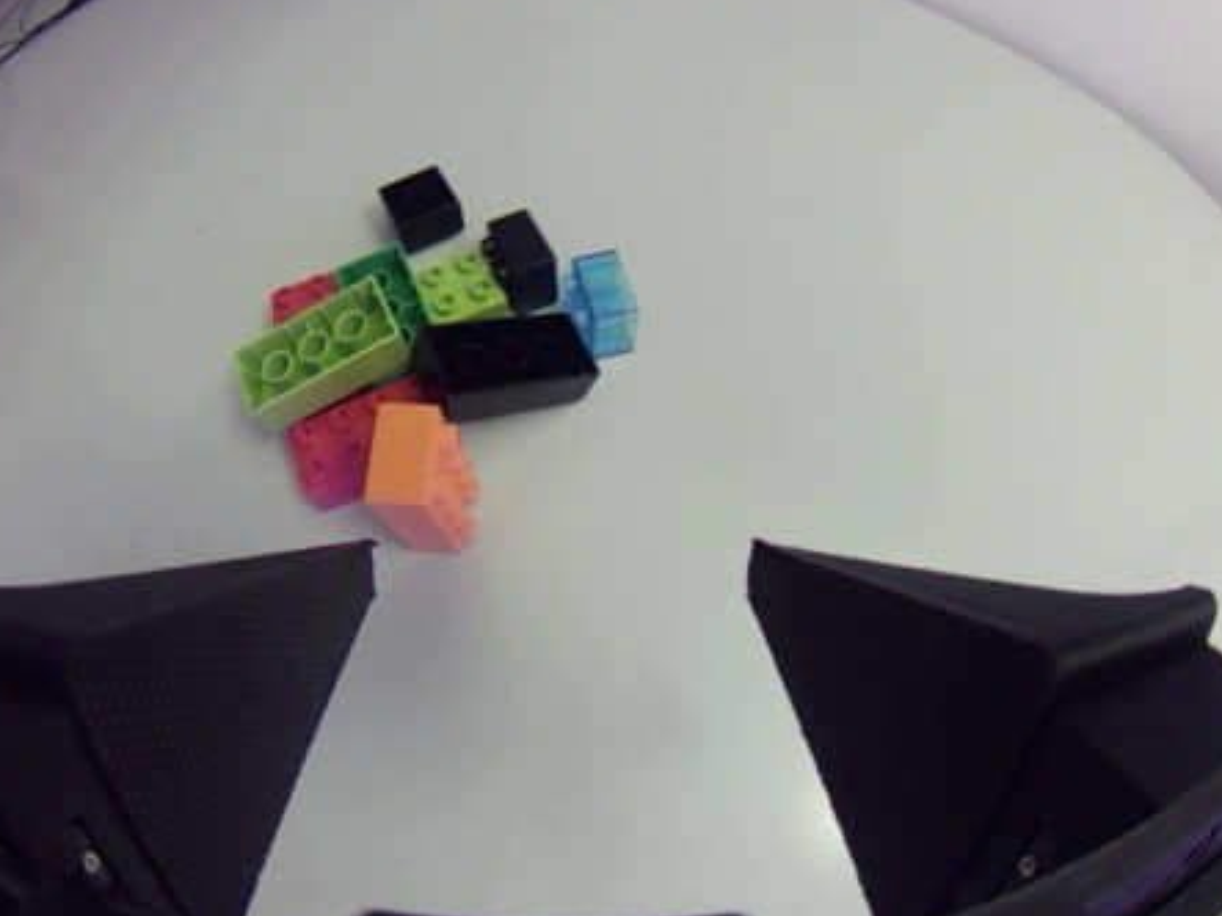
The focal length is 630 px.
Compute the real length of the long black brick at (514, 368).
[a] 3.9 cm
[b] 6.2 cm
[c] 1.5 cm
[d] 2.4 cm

b

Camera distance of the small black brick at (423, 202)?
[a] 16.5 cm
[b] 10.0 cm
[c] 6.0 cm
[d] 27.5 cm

d

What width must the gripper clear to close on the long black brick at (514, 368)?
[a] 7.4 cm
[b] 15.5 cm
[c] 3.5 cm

c

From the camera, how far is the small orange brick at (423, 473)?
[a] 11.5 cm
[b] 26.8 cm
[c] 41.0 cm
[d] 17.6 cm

d

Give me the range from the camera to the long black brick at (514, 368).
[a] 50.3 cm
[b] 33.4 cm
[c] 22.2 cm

c

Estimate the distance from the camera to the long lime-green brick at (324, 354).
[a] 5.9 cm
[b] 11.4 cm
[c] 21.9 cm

c

